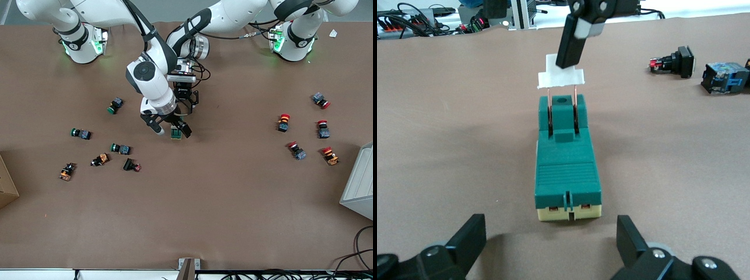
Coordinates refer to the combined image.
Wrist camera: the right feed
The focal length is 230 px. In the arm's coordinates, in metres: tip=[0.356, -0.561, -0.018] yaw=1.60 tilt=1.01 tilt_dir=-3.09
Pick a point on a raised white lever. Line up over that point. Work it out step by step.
Raised white lever: pixel (562, 78)
Where the gripper would land: (551, 228)
Error right in the image ~ 0.012 m
Error up in the image ~ 0.099 m
Image right, in the arm's axes = (cos(yaw), sin(yaw)) = (cos(1.60), sin(1.60)) = (-0.029, 1.000)
Image up, in the arm's axes = (-sin(yaw), cos(yaw)) = (-1.000, -0.029)
Move = error right * image right + error up * image up = 0.012 * (-0.029, 1.000) + 0.099 * (-1.000, -0.029) = (-0.099, 0.009) m
Target = tip + move = (0.356, -0.561) + (-0.099, 0.009) = (0.257, -0.552) m
Length of the move = sqrt((-0.099)**2 + 0.009**2) = 0.099 m
Lined up to begin with (within 0.02 m)? 0.099 >= 0.02, so no
